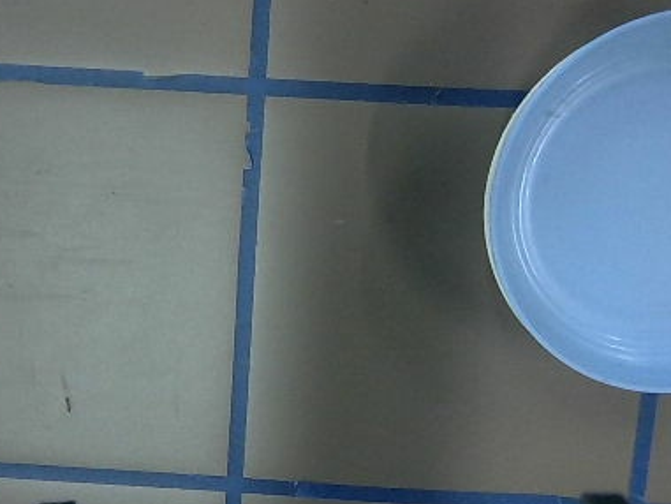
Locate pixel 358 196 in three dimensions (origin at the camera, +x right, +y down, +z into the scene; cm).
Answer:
(1.3, -3.2, 46.9)

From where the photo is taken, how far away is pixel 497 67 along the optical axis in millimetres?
459

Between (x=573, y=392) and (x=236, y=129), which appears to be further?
(x=573, y=392)

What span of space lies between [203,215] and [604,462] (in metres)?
0.282

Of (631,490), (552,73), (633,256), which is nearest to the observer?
(552,73)

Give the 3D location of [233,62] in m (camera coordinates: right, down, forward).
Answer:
(-0.057, -0.106, 0.450)

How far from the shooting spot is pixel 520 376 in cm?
49.5

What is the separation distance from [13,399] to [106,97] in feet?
0.627

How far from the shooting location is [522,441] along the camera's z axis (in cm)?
50.4

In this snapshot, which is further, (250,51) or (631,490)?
(631,490)

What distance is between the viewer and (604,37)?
42.9 centimetres

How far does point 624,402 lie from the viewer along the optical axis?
1.647 feet

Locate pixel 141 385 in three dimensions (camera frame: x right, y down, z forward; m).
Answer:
(-0.116, 0.080, 0.484)

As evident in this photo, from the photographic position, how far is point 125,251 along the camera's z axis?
1.535 feet

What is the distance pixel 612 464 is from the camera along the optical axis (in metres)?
0.510

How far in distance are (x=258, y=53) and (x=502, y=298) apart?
0.654 feet

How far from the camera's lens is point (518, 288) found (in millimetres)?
464

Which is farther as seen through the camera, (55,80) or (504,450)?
(504,450)

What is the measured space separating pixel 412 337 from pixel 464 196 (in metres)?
0.088

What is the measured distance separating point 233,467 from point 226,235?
143mm

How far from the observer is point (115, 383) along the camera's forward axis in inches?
19.01

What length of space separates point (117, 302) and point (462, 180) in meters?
0.213

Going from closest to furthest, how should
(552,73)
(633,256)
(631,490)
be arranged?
(552,73), (633,256), (631,490)
